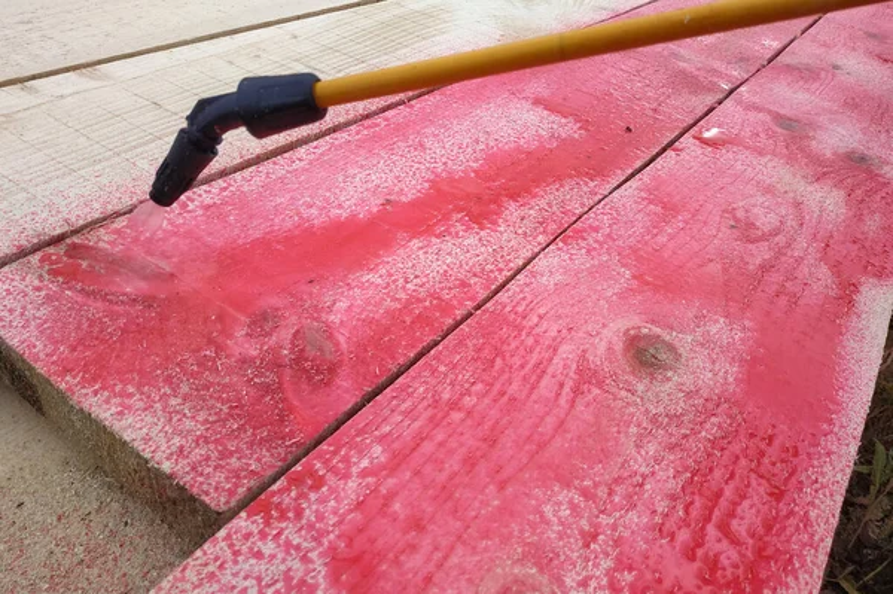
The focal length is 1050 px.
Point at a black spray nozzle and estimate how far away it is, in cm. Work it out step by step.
Pixel: (229, 115)
Opposite edges: (149, 192), (314, 75)
Size in the image = sqrt((314 - 149)**2 + (192 - 75)**2) = 202 px
Real size ~ 7.8 cm
Depth = focal length * real size / size in the image = 1050 * 7.8 / 202 = 40.5 cm
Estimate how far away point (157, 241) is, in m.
0.48
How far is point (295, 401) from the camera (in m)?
0.41
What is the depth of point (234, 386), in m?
0.41
